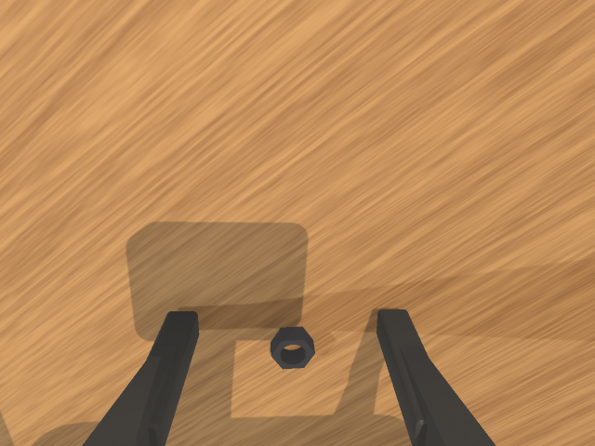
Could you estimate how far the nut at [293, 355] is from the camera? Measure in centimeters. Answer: The distance from the camera to the nut at [293, 355] is 12.5 cm.
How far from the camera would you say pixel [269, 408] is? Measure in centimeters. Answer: In camera coordinates, pixel [269, 408] has a depth of 13.7 cm.
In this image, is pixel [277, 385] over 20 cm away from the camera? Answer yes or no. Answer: No
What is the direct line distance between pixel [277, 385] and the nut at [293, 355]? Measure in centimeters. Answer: A straight line from pixel [277, 385] to the nut at [293, 355] would be 1.4 cm long.
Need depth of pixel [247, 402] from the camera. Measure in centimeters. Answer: Pixel [247, 402] lies at roughly 13.6 cm from the camera.
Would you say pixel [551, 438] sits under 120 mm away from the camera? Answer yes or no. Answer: No
